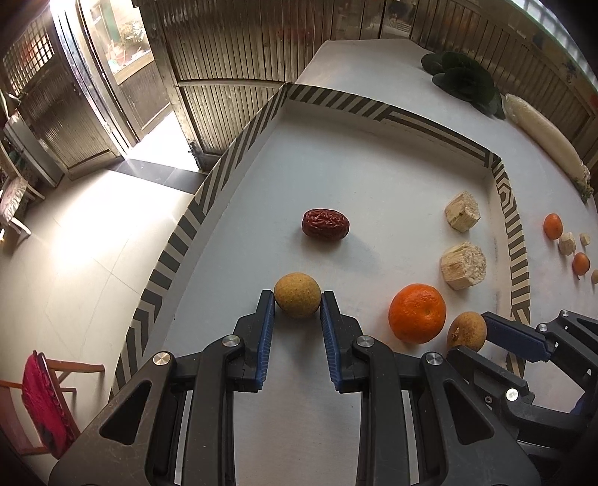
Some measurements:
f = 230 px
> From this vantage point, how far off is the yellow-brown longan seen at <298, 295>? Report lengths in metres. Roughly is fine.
0.11 metres
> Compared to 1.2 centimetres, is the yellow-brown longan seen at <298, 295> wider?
Yes
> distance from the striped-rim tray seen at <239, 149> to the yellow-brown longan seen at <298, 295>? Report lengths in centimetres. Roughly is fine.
10 centimetres
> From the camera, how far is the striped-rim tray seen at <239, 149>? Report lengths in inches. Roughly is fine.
6 inches
